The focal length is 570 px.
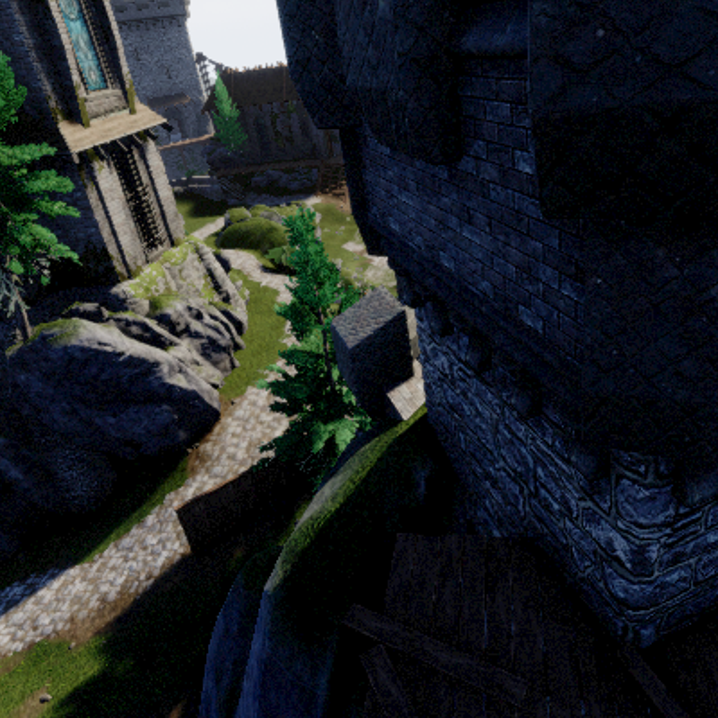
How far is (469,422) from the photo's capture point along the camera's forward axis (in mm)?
7817

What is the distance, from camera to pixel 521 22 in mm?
3362

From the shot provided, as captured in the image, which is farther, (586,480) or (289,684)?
(289,684)

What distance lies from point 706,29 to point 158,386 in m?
22.7

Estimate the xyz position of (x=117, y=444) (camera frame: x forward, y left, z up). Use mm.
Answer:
(23830, 9529, -3313)

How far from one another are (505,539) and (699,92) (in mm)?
5680

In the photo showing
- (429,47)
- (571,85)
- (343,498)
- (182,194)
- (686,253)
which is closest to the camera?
(571,85)

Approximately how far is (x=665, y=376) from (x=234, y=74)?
6728 cm

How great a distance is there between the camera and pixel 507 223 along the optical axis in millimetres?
4281

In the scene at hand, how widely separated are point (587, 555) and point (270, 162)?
62642 millimetres

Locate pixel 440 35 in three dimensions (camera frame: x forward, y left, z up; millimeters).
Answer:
(4163, -622, 2449)

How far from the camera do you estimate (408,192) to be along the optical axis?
240 inches

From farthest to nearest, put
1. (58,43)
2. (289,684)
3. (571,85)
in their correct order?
(58,43)
(289,684)
(571,85)

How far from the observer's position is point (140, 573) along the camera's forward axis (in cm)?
2123

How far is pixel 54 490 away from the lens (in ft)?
83.6

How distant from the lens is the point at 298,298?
1758 cm

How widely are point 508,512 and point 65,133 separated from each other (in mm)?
22308

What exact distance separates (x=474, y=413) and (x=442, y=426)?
1574 millimetres

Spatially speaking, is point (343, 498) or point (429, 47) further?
point (343, 498)

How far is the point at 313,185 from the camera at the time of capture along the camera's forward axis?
5636 cm

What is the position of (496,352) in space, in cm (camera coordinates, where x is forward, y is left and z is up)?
(549, -134, 7)

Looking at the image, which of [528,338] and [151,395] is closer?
[528,338]

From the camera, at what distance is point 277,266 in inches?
1576
